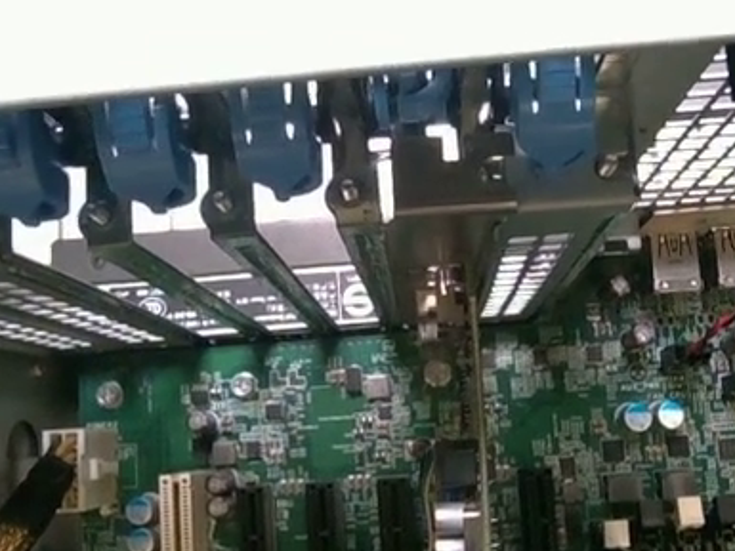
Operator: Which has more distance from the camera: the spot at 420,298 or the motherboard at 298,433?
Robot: That's the motherboard at 298,433.
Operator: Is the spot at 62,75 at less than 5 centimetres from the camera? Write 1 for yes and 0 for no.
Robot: 0
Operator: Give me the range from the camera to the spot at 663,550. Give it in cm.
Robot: It's roughly 20.0 centimetres from the lens.
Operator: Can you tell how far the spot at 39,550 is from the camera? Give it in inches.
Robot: 8.2 inches, roughly.
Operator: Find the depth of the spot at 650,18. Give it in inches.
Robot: About 3.1 inches from the camera.
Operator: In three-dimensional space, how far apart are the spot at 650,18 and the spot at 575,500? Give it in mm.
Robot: About 163 millimetres apart.
